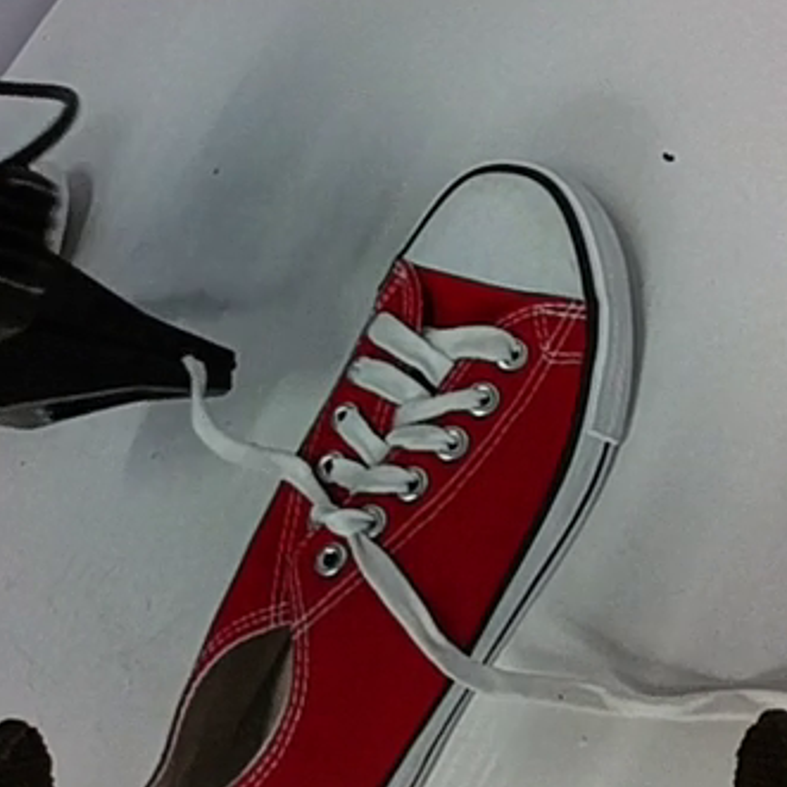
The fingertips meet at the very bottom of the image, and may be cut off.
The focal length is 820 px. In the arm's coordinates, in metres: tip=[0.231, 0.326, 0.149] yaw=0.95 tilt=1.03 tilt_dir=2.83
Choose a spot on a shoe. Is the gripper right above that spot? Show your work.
Shoe: pixel (448, 467)
Spot straight below the gripper: (639, 751)
Error right in the picture ≈ -0.038 m
Error up in the picture ≈ 0.080 m
Picture right, in the arm's axes = (cos(yaw), sin(yaw)) = (cos(0.95), sin(0.95)) = (0.582, 0.813)
Picture up, in the arm's axes = (-sin(yaw), cos(yaw)) = (-0.813, 0.582)
Move = error right × picture right + error up × picture up = -0.038 × (0.582, 0.813) + 0.080 × (-0.813, 0.582) = (-0.087, 0.016) m
New position = tip + move = (0.231, 0.326) + (-0.087, 0.016) = (0.144, 0.342) m
Length of the move = √((-0.087)² + 0.016²) = 0.088 m
Lined up (within 0.02 m)? 0.088 ≥ 0.02, so no
